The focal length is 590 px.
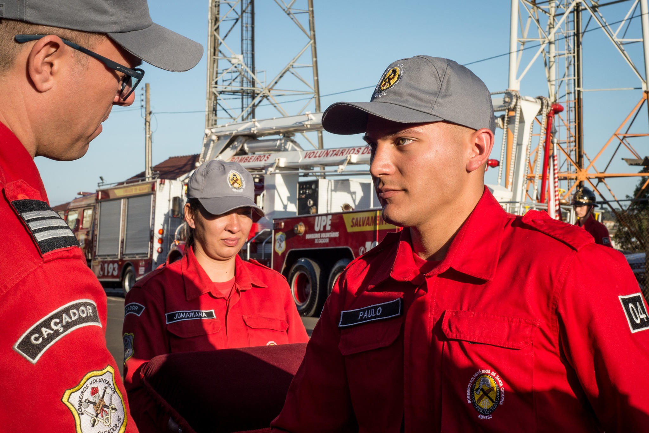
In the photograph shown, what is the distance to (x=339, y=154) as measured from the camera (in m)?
12.8

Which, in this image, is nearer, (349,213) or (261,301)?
(261,301)

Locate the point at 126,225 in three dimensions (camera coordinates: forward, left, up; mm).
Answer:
(17156, 5750, -249)

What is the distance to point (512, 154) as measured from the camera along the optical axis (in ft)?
34.9

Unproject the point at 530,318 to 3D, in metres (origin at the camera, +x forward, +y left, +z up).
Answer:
(1.45, -0.50, -0.25)

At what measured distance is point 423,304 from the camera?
1.67 m

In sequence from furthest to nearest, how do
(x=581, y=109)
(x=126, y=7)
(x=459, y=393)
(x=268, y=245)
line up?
(x=581, y=109)
(x=268, y=245)
(x=459, y=393)
(x=126, y=7)

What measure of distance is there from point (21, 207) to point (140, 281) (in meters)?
2.20

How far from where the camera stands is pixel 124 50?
1.32 metres

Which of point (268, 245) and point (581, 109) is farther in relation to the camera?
point (581, 109)

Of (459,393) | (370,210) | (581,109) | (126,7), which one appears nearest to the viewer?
(126,7)

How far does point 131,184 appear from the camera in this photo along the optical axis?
56.7 ft

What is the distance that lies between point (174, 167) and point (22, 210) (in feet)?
126

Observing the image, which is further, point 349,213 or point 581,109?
point 581,109

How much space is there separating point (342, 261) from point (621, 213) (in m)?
6.39

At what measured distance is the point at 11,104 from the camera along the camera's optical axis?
3.79 feet

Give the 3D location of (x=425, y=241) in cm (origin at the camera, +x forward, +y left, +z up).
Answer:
(190, -33, -8)

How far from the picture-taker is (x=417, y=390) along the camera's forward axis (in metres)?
1.59

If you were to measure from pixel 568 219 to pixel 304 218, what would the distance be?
5556mm

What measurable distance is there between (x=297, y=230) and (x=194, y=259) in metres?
8.79

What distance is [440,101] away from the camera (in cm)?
173

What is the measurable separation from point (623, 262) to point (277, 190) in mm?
11906

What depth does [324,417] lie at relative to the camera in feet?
6.18
